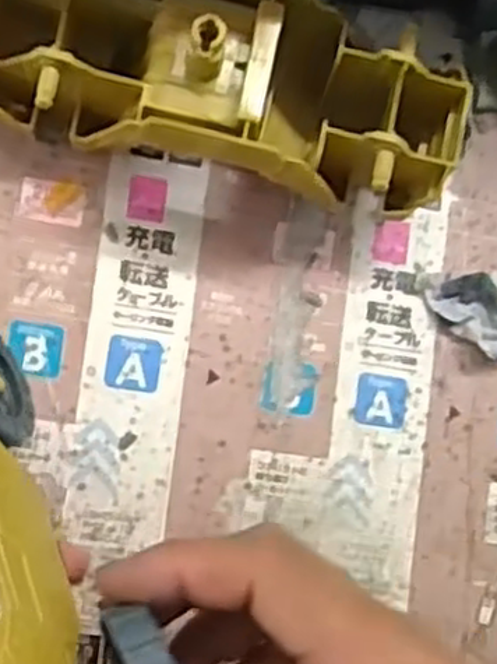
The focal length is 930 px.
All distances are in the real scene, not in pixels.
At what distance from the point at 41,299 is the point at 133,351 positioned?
3.8cm

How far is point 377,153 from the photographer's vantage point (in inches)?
12.61

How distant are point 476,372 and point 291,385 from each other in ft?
0.245

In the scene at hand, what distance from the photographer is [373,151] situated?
1.054 feet

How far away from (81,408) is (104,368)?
0.017 meters

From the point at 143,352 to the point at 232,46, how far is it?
0.355 ft

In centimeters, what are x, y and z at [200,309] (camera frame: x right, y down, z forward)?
(-1.8, -0.7, 35.2)

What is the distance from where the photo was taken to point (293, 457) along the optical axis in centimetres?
34.7

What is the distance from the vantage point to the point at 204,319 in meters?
0.351

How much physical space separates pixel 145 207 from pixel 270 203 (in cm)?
4.8

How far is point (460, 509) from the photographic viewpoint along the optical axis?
0.354m

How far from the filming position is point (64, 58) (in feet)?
1.024

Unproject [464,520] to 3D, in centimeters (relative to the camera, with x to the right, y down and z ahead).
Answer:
(8.3, 7.3, 35.3)

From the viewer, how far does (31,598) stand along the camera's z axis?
9.38 inches

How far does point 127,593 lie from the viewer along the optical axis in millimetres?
253

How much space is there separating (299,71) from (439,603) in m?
0.200

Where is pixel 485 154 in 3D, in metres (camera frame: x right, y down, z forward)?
(0.094, -0.068, 0.383)

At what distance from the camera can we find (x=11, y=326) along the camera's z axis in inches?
13.33
